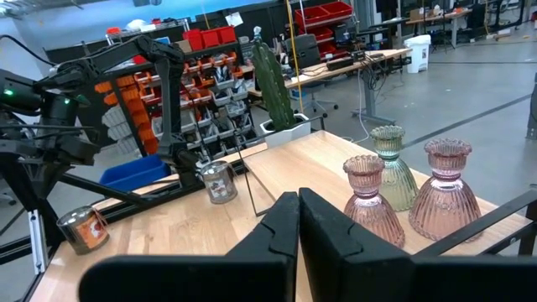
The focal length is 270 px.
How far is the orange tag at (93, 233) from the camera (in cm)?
67.0
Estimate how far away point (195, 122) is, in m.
2.296
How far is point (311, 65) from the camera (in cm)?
313.4
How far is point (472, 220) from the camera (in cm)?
26.7
